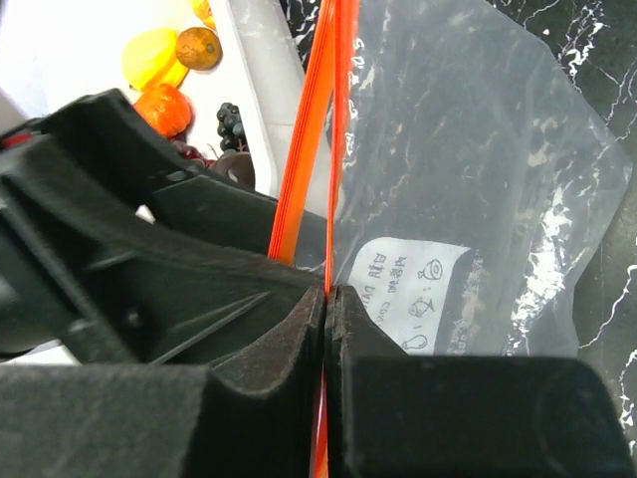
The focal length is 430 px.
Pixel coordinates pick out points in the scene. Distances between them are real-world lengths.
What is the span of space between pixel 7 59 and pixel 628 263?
756 millimetres

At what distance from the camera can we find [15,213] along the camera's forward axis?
0.388 ft

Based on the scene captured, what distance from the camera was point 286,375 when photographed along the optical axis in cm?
7.2

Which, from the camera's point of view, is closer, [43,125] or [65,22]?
[43,125]

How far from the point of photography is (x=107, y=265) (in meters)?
0.137

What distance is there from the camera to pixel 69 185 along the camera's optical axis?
0.126 metres

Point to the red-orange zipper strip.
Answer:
(308, 149)

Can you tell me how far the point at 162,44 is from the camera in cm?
60.1

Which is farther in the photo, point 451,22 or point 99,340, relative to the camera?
point 451,22

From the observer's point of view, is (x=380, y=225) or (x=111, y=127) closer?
(x=111, y=127)

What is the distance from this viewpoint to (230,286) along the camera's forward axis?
0.499 ft

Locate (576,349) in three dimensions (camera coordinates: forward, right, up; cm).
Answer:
(30.8, 19.4, -8.3)

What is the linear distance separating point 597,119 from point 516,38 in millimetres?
99

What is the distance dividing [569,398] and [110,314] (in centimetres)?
13.7

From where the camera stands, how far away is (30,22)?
0.596 metres

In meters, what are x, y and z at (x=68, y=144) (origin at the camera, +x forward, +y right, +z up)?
(0.164, -0.091, 0.034)

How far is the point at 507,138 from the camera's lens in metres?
0.360

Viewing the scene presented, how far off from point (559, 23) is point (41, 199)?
373mm
